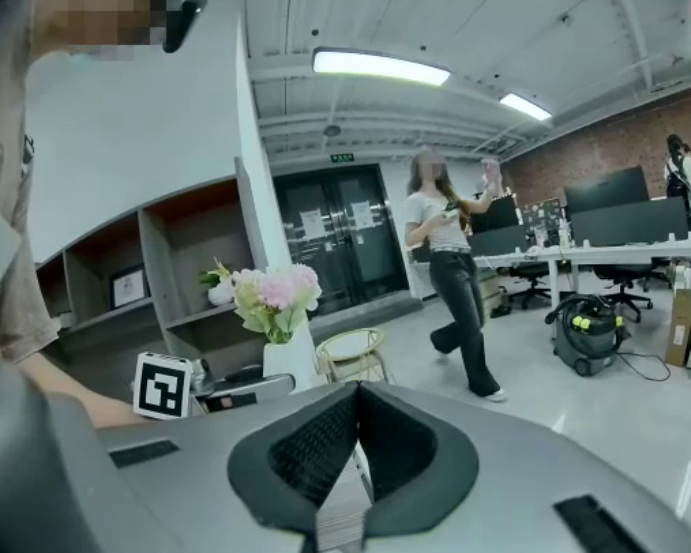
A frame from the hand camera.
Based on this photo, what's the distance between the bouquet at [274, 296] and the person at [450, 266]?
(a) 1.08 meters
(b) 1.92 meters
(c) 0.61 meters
a

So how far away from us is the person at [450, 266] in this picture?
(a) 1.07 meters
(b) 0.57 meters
a

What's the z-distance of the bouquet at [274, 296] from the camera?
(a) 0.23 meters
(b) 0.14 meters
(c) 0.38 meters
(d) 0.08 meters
a

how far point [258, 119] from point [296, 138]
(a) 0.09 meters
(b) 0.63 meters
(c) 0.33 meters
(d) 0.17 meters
b

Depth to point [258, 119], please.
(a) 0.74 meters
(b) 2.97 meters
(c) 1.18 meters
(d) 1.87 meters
d

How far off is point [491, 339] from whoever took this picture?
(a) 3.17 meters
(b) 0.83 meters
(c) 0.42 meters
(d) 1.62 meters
d

